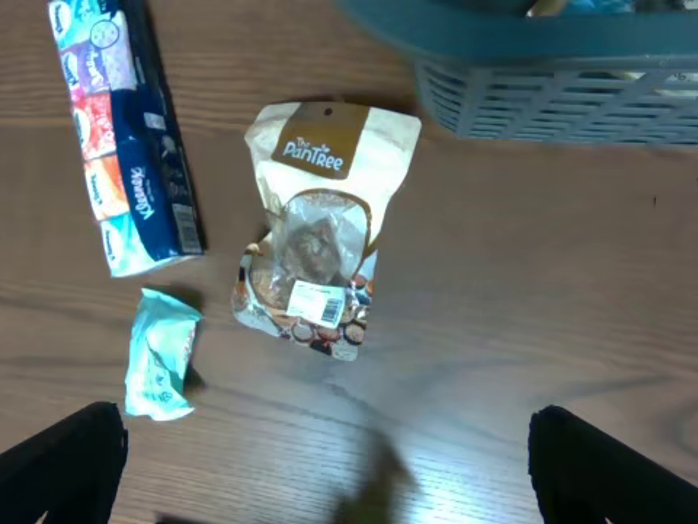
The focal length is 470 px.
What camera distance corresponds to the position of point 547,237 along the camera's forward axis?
0.41m

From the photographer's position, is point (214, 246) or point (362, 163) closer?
point (362, 163)

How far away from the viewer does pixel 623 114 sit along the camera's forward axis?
10.99 inches

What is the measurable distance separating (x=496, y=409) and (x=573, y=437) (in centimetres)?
36.7

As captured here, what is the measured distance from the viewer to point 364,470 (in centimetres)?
43.7

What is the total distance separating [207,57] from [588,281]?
1.342ft

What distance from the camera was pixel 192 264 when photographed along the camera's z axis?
0.46 metres

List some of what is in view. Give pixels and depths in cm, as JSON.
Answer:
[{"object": "beige snack pouch", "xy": [319, 219], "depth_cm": 41.9}, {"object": "small teal packet", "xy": [162, 370], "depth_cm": 42.5}]

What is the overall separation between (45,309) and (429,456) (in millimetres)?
416

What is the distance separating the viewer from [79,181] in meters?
0.47

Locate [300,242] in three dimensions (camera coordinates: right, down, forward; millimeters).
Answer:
(-43, -17, 414)

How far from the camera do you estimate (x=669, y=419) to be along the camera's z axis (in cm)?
40.3

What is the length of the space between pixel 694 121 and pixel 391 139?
7.72 inches

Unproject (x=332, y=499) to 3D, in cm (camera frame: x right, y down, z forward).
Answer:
(-1.6, 22.4, 44.2)

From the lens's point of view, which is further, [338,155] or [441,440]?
[441,440]

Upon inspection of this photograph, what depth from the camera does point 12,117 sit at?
1.594ft

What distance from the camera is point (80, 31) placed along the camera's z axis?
41.1 cm

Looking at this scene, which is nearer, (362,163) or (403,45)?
(403,45)
